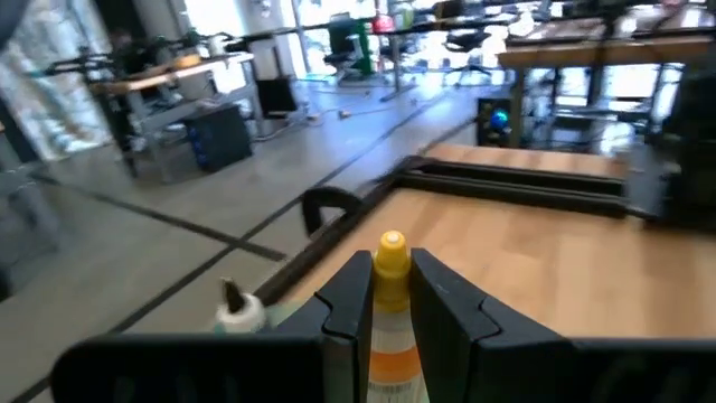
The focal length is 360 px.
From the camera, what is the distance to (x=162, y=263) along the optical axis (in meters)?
1.973

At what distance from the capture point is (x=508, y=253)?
0.400 meters

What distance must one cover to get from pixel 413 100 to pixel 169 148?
8.510ft

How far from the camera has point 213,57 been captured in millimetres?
3237

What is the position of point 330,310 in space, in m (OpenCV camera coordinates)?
(-0.006, 0.020, 0.068)

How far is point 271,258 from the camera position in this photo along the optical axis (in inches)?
74.27

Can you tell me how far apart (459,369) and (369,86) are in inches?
199.84

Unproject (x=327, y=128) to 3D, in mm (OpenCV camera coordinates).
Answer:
(-340, -786, 3723)

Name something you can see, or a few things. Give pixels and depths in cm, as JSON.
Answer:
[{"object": "orange dropper bottle", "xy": [389, 293], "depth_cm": 9.6}]

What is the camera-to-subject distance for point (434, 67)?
4593 mm

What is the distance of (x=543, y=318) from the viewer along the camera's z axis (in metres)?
0.318

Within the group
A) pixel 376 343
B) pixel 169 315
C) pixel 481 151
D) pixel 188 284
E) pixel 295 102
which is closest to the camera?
pixel 376 343

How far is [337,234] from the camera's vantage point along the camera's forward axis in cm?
46.4

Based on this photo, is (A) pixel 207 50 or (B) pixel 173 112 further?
(A) pixel 207 50

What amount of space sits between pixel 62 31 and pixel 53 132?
1011 mm

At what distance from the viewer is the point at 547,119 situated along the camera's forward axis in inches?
91.90

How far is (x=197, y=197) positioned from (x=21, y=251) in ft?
3.547

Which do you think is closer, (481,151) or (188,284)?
(481,151)
